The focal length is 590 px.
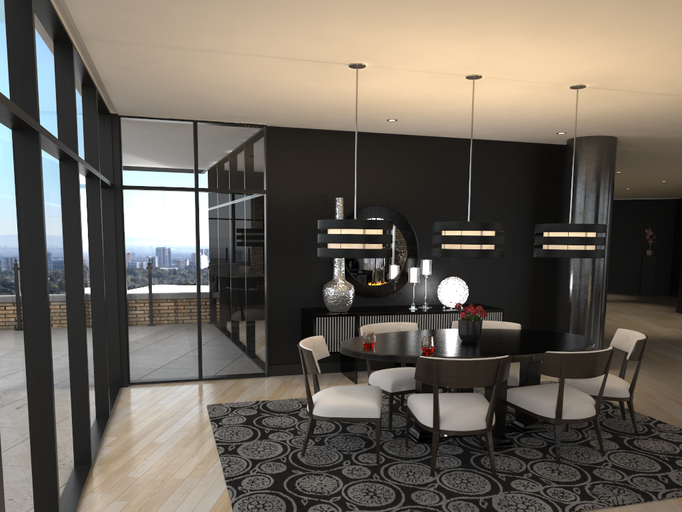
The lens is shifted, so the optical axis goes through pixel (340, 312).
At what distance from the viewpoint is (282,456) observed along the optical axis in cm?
415

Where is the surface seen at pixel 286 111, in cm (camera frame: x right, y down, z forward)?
(-52, -190, 558)

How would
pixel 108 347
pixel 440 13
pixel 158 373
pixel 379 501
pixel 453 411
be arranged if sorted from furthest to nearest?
pixel 158 373
pixel 108 347
pixel 453 411
pixel 379 501
pixel 440 13

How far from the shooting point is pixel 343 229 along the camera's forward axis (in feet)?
13.0

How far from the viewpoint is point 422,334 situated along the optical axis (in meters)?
4.86

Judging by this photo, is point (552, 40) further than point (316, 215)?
No

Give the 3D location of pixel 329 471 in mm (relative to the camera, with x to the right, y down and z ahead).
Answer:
(-77, 1053, 3890)

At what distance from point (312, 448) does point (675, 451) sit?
2682 millimetres

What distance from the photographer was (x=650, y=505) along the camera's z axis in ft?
11.4

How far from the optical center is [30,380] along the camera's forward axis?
8.59 feet

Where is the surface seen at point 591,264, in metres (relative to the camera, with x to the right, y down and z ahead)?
(2.92, -0.56, 6.87)

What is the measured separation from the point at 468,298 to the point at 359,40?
421cm

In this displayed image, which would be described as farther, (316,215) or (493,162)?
(493,162)

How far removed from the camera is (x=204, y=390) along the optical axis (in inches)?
236

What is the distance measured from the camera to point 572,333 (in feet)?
23.1

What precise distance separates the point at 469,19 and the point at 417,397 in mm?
2411

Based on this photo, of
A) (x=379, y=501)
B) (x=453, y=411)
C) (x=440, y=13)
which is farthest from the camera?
(x=453, y=411)

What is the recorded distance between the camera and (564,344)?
176 inches

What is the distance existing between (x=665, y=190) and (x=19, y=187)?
14.6 metres

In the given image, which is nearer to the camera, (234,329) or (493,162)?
(234,329)

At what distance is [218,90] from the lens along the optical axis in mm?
4792

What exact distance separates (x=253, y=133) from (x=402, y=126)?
1.59 meters

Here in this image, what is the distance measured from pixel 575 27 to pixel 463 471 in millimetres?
2773
